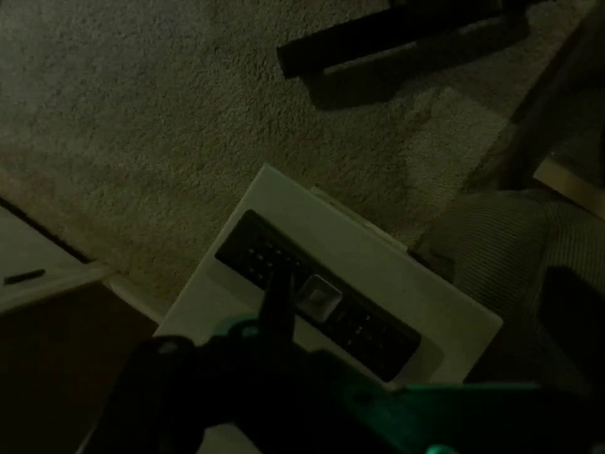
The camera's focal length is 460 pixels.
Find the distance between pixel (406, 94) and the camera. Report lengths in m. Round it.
I'd estimate 1.10 m.
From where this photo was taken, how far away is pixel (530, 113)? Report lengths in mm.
It's about 958 mm away.
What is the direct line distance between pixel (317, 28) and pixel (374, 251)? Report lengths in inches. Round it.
I'd say 34 in.
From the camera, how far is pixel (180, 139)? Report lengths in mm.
Around 1169 mm.
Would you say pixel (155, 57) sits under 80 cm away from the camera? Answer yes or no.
No.
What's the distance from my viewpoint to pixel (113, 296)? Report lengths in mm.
Maybe 1127 mm.
